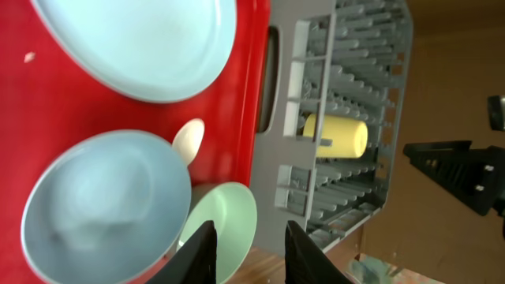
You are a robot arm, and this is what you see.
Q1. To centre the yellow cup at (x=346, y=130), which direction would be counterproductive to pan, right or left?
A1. left

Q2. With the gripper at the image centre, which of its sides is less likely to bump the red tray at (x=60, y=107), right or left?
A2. right

